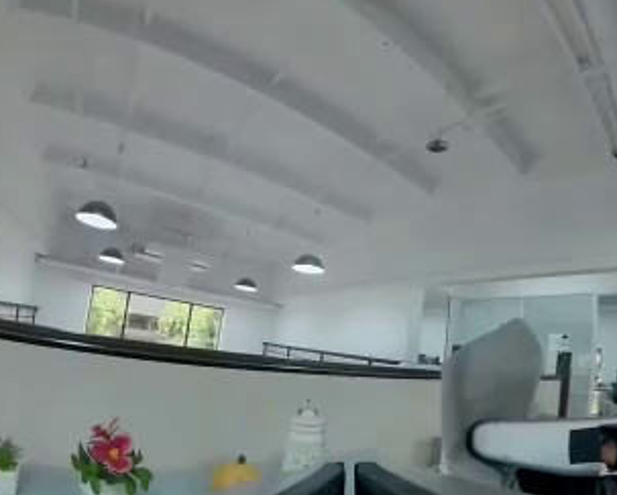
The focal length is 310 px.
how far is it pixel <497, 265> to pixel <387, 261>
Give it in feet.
6.3
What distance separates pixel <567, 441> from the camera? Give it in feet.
0.3
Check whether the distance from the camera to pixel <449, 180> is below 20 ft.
Yes.
